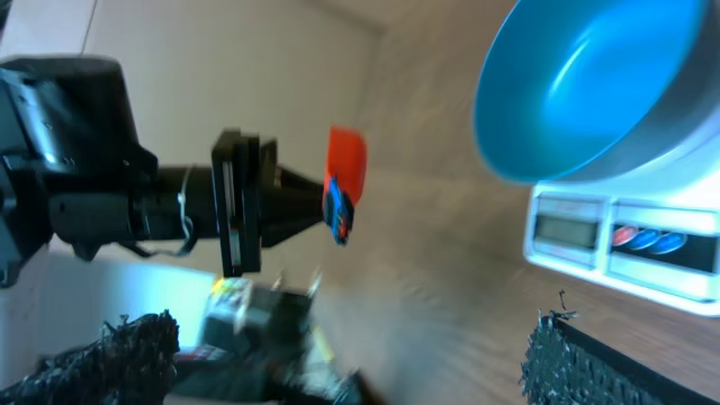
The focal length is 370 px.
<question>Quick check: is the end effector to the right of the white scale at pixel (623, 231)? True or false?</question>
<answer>False</answer>
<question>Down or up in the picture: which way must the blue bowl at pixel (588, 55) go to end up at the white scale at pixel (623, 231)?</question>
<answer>Down</answer>
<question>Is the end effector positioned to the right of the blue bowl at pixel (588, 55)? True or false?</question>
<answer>False</answer>
